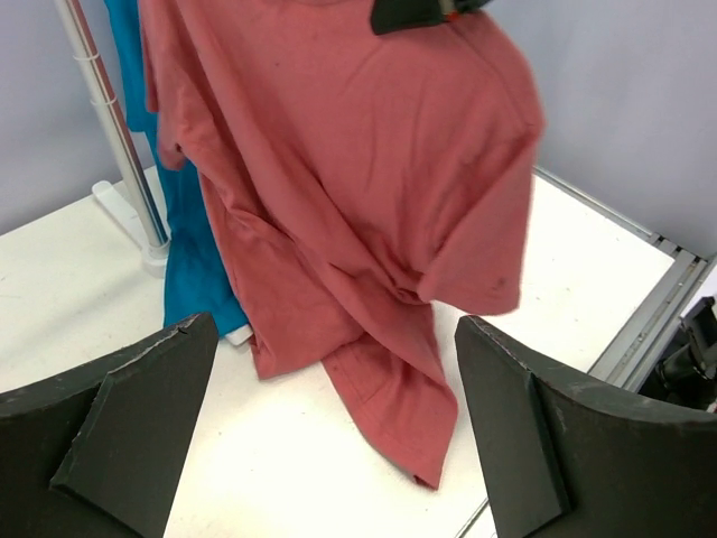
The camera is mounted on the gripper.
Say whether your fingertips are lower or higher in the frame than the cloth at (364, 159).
lower
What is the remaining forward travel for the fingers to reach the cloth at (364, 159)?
23.7 cm
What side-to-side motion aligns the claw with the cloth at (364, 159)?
right by 1.6 cm
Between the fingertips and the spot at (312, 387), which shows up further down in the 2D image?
the spot at (312, 387)
